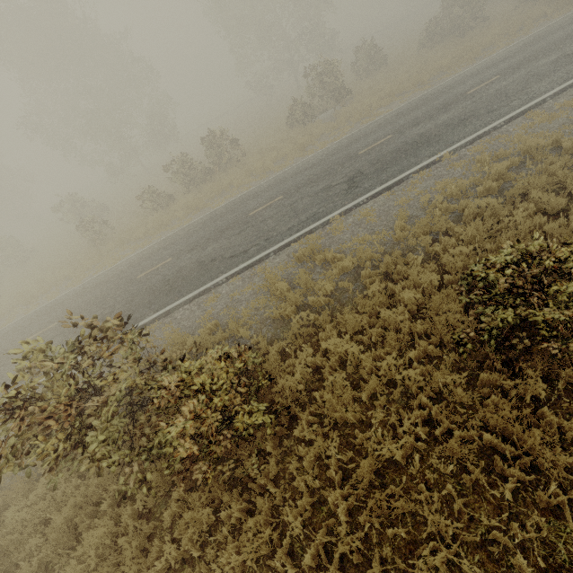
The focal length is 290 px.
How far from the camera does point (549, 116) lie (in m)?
9.70

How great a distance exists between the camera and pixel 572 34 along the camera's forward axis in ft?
44.8

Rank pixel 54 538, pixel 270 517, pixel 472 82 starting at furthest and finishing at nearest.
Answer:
1. pixel 472 82
2. pixel 54 538
3. pixel 270 517

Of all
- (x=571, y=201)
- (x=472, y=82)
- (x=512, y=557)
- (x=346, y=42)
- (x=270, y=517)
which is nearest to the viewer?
(x=512, y=557)

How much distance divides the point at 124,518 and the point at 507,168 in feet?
42.2

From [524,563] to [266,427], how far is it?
375cm

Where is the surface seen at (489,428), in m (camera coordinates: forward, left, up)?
(4.38, -3.10, -2.17)

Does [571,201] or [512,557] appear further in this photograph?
[571,201]

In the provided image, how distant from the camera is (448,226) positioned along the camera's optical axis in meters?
7.55

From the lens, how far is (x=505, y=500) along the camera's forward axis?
384 cm

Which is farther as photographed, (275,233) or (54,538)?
(275,233)

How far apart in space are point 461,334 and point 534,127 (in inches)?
367

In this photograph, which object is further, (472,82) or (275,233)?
(472,82)

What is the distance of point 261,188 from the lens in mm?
15443

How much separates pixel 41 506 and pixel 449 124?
689 inches

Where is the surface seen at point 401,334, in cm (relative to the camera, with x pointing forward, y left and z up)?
(569, -229, -95)

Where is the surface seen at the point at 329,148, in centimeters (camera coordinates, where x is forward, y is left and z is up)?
(1586, -235, 761)

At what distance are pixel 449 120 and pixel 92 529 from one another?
17183mm

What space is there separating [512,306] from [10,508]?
35.1 ft

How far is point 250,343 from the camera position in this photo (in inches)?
302

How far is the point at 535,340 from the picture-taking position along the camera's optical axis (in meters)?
4.29

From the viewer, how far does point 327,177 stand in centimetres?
1283
